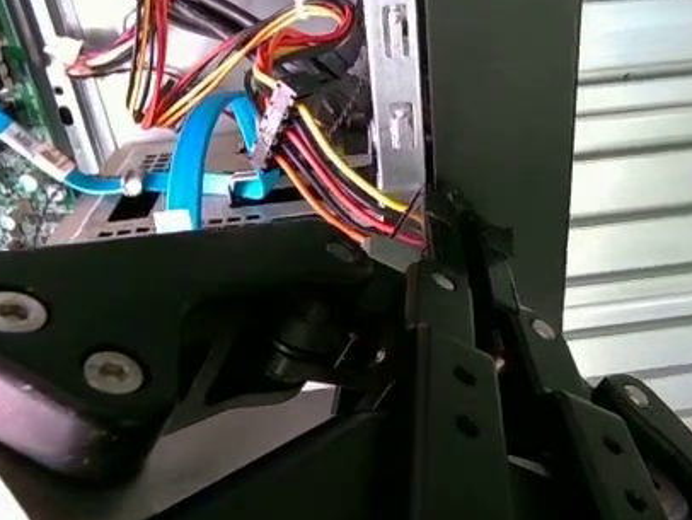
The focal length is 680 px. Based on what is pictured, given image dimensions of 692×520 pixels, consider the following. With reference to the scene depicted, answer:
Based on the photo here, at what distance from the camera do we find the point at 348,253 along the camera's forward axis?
0.377ft

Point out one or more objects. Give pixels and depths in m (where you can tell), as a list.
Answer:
- dark upright case wall [503,53]: 0.154 m
- flat bright-blue cable [207,138]

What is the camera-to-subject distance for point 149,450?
73 mm

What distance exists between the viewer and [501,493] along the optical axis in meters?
0.07

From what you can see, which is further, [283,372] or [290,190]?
[290,190]

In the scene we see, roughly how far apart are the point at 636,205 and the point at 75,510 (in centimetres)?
35.9

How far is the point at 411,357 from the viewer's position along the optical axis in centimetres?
9.5

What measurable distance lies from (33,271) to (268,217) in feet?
0.55

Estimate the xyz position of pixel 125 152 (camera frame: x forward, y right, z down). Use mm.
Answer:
(319, -100, -49)

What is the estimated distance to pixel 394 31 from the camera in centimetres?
15.5

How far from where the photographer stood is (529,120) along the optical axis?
0.16m

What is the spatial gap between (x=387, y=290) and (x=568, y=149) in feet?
0.24

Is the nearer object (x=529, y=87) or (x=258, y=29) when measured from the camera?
(x=529, y=87)

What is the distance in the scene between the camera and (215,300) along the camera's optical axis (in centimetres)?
9.1

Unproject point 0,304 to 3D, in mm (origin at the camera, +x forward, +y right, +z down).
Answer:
(73, -36, 5)

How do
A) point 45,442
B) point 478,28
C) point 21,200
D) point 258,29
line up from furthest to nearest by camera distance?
1. point 21,200
2. point 258,29
3. point 478,28
4. point 45,442

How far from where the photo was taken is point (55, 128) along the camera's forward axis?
32.2 centimetres

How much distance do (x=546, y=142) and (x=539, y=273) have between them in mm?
38
